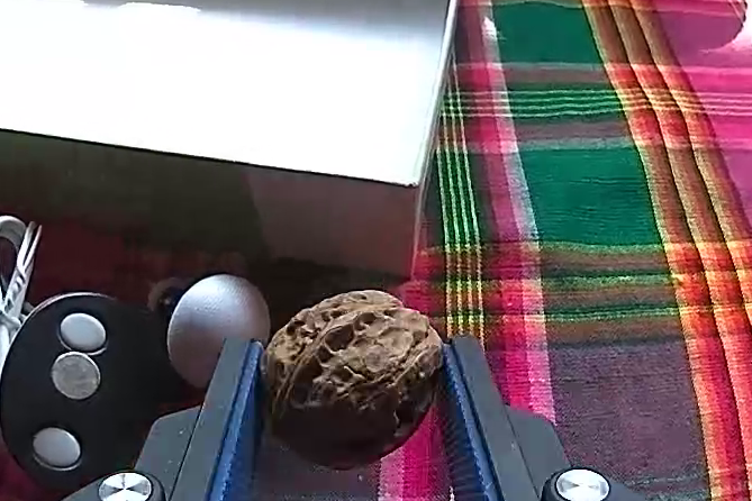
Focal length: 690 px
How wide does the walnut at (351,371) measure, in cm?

Around 2.8 centimetres

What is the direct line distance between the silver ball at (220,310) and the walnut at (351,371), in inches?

Around 1.9 inches

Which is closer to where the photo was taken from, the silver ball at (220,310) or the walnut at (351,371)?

The walnut

